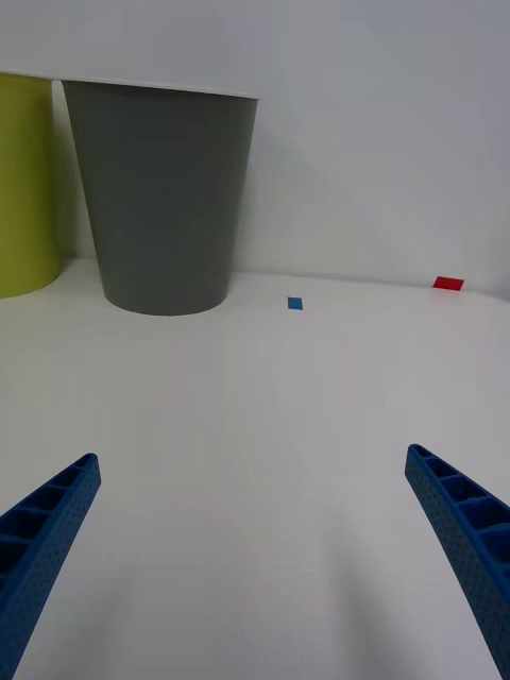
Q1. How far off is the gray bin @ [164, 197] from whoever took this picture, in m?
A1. 0.416 m

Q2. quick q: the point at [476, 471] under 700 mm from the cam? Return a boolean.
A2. true

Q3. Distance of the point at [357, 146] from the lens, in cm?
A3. 53.4 cm

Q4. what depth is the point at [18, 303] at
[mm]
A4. 494 mm

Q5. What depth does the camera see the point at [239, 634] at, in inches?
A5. 7.7 in

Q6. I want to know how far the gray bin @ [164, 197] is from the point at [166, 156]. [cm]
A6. 3.9 cm

